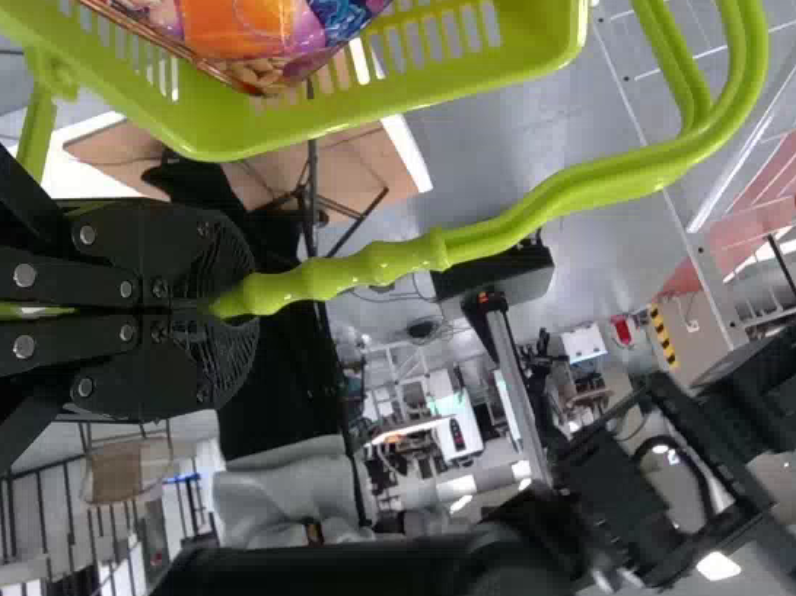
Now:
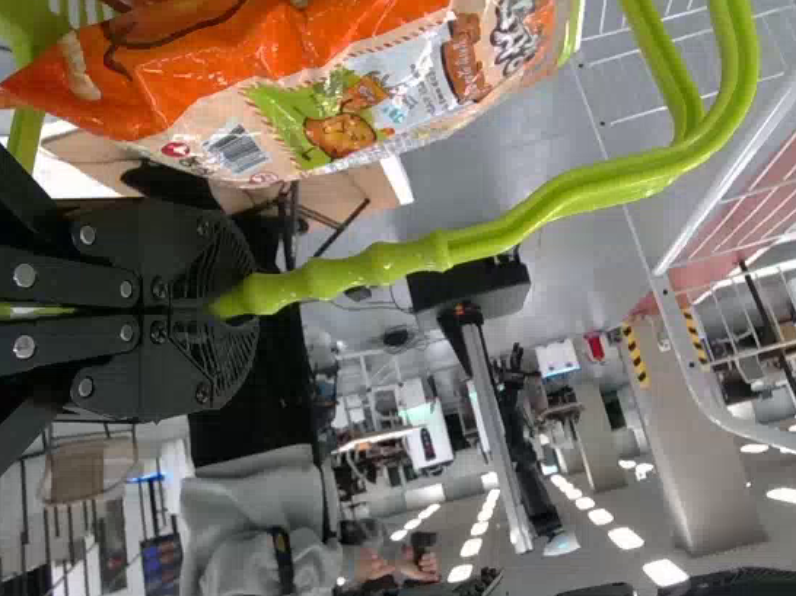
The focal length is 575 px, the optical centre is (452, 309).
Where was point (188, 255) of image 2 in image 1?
on the gripper
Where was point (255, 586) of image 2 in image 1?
hidden
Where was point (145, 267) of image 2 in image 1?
on the gripper
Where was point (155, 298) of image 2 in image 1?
on the gripper
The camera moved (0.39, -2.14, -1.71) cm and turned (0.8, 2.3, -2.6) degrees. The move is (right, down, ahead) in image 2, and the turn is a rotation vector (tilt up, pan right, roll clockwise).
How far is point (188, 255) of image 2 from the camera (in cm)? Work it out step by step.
Match in image 1: it moves with the camera, so can't triangulate
Estimated depth ≈ 16.6 cm
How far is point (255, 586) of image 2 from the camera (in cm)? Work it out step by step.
Match in image 1: hidden, so can't triangulate
Estimated depth ≈ 125.2 cm
